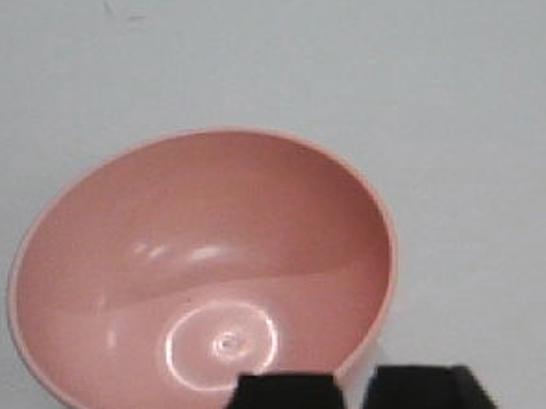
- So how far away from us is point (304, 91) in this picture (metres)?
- Close to 0.471 m.
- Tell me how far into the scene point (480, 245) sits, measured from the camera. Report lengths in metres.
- That's 0.391 m.
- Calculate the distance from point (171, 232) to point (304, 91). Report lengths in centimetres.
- It's about 13.4 cm.
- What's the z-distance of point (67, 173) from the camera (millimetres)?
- That's 443 mm.
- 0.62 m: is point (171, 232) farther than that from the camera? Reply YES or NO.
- NO
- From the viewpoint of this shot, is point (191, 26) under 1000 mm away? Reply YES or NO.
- YES
